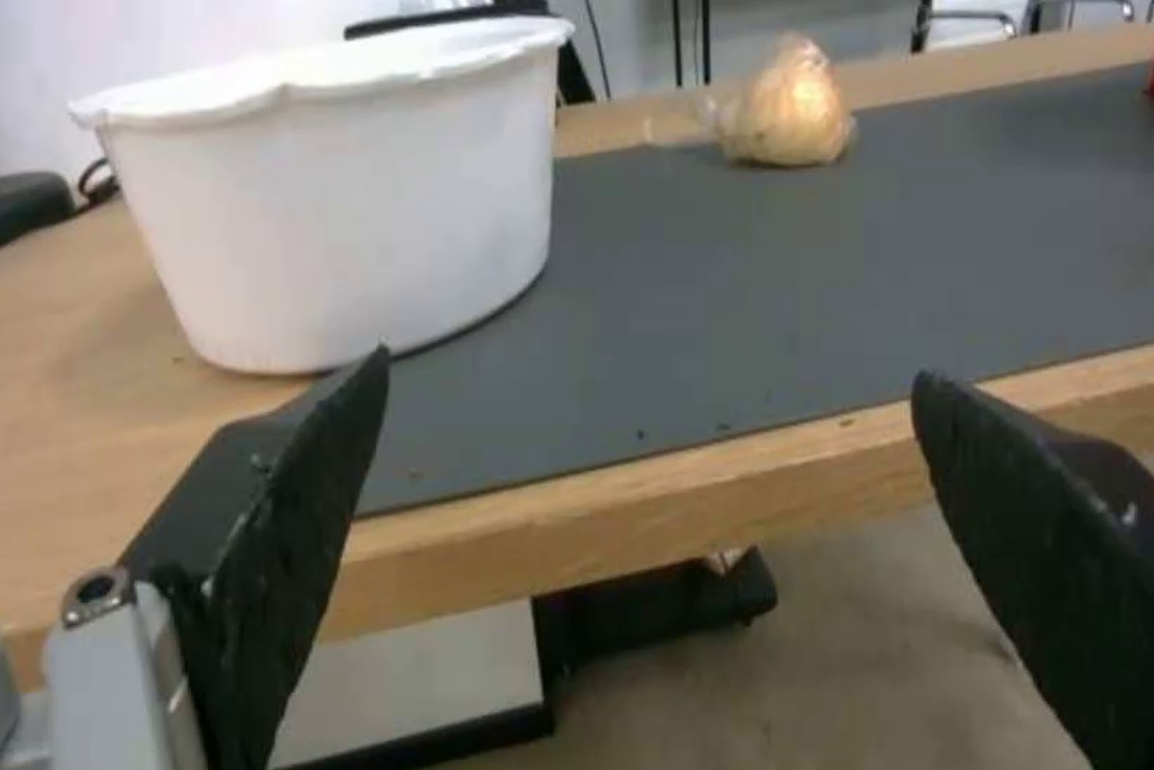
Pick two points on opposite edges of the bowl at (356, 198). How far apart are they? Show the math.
Physical size ≈ 18.4 cm
Endpoints: (144, 243), (553, 158)
Apparent size = √((553 − 144)² + (243 − 158)²) = 418 px
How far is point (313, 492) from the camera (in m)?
0.099
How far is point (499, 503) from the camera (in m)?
0.227
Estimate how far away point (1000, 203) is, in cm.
38.3
